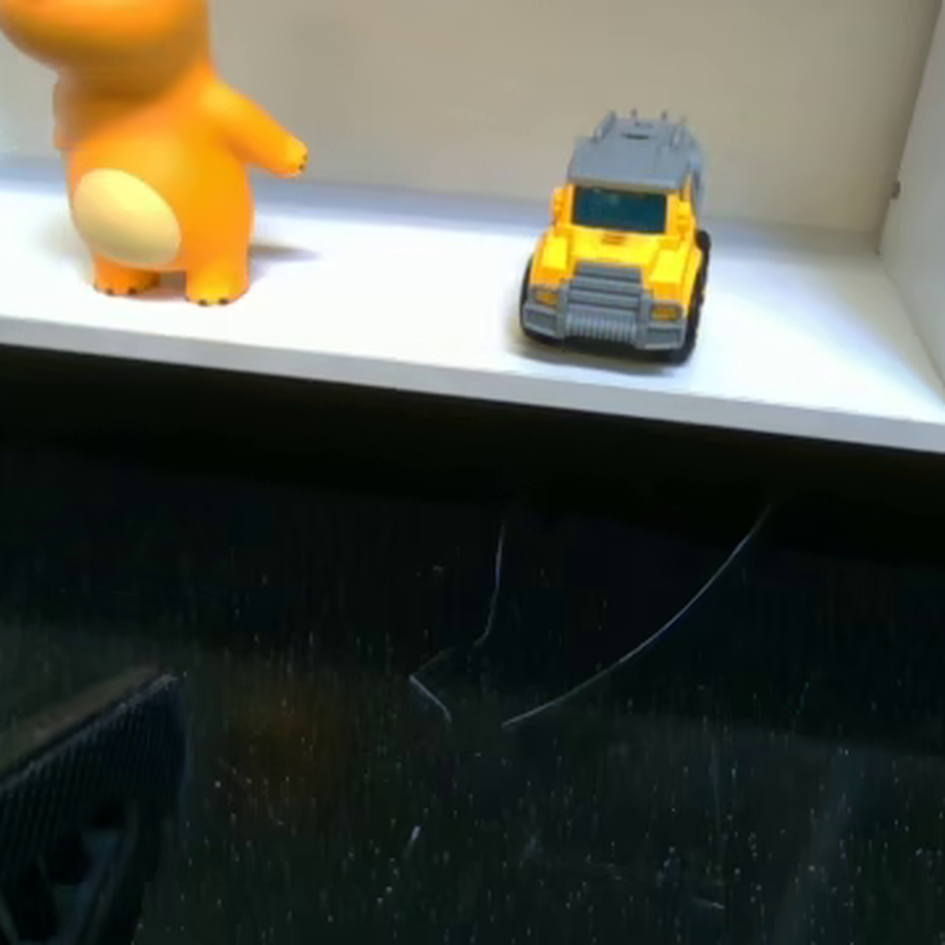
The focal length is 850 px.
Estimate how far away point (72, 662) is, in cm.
30.0
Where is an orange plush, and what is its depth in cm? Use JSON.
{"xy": [164, 132], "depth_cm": 29.9}
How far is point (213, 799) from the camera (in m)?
0.258
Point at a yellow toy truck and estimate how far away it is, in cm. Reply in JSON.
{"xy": [620, 263], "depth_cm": 27.9}
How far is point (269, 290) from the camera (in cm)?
34.9
